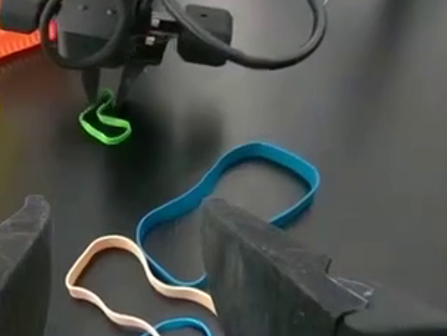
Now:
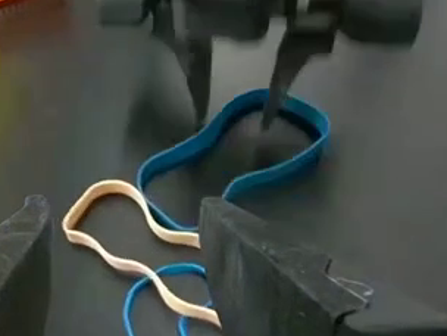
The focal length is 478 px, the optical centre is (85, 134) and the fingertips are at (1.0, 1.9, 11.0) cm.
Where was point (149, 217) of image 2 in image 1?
[148, 272]
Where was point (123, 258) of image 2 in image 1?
[124, 314]
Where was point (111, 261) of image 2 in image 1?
[112, 317]
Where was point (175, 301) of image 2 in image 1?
out of view
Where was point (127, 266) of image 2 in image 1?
[127, 321]
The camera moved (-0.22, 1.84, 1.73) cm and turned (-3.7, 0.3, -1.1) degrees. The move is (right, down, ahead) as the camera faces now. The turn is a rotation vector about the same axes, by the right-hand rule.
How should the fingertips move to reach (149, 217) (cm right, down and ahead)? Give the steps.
In image 1: (148, 272)
Lens distortion: small
With the camera's turn undone = (148, 272) rotated by (3.7, -0.3, 1.1) degrees = (142, 240)
Parallax in y = 240 - 217 = 23 px
Pixels from centre = 240 - 134 = 106 px
Depth = (focal length * move down - pixels from centre * move ahead) / parallax = (478 * 1.84 - 106 * 1.73) / 23 = (879.52 - 183.38) / 23 = 696.14 / 23 = 30.3 cm
Right of the camera = (x - centre x) * depth / focal length = (149 - 85) * 30.3 / 478 = 4.1 cm
Down from the camera = (y - centre y) * depth / focal length = (217 - 134) * 30.3 / 478 = 5.3 cm
From the fingertips = (right, down, depth) - fingertips = (4.1, 5.3, 30.3) - (1.0, 1.9, 11.0) = (3.1, 3.4, 19.3) cm
Between the fingers? no
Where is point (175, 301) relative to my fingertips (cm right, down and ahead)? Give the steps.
In image 1: out of view, so can't triangulate
Depth: about 26.9 cm
Right of the camera = (x - centre x) * depth / focal length = (175 - 85) * 26.9 / 478 = 5.1 cm
Down from the camera = (y - centre y) * depth / focal length = (301 - 134) * 26.9 / 478 = 9.4 cm
From the fingertips = (right, down, depth) - fingertips = (5.1, 9.4, 26.9) - (1.0, 1.9, 11.0) = (4.1, 7.5, 15.9) cm
Between the fingers? no
